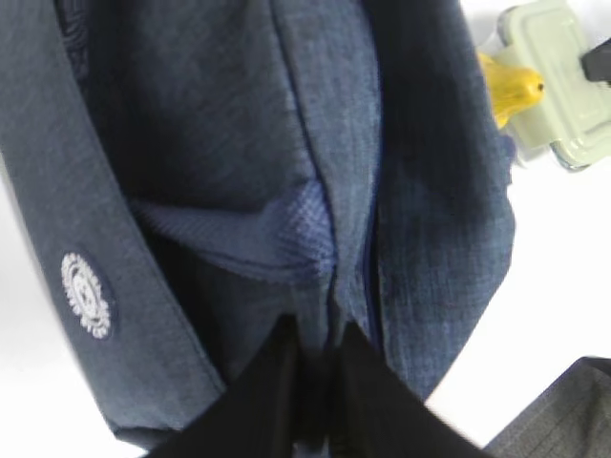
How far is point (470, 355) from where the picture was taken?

35.9 centimeters

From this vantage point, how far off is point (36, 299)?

24.1 centimeters

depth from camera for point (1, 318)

23.2 centimeters

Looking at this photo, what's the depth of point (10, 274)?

23.8 centimeters

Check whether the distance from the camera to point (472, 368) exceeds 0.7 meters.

No

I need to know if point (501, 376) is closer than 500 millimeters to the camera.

Yes

